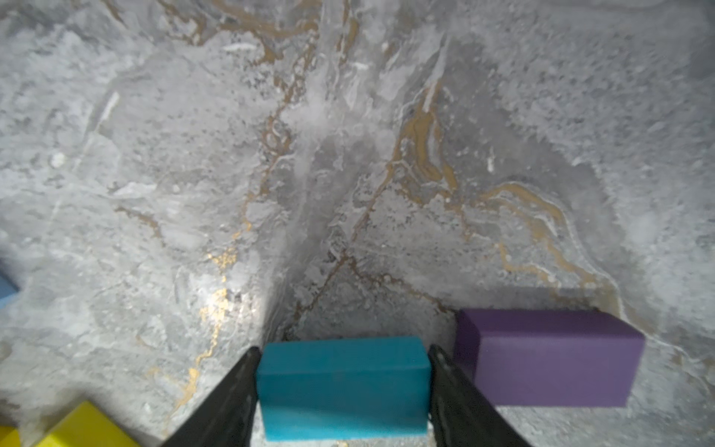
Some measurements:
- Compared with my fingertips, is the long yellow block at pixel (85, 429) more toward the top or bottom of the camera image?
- bottom
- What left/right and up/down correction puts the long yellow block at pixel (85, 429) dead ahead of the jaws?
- left by 10.2 cm, down by 2.4 cm
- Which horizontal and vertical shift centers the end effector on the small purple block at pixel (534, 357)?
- right by 6.8 cm, up by 0.5 cm
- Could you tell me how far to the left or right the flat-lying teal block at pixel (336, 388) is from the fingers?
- left by 0.4 cm
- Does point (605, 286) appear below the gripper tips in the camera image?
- no
